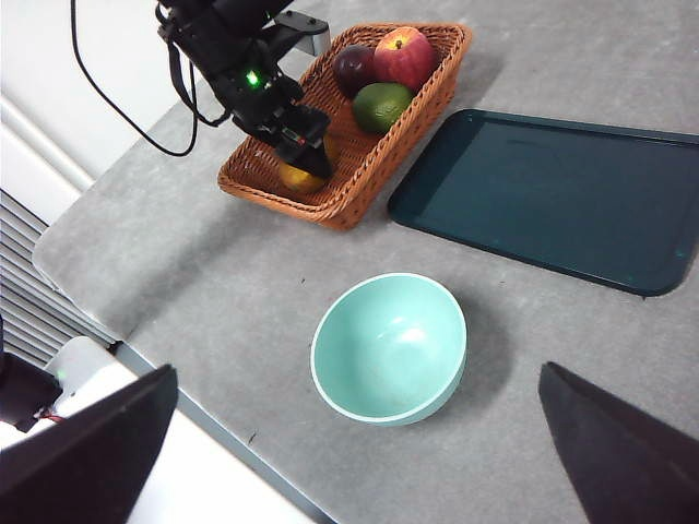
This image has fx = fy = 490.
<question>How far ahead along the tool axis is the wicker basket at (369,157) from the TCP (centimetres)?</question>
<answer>37.6</answer>
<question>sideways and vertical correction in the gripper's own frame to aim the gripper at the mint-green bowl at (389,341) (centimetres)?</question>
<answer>right: 2.6 / down: 14.1</answer>
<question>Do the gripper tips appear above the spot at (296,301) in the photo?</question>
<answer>no</answer>
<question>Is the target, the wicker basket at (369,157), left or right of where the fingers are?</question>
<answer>right</answer>
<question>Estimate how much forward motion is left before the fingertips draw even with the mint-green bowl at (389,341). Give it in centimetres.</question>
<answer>25.7</answer>
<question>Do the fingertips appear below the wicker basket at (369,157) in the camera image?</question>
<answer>yes</answer>
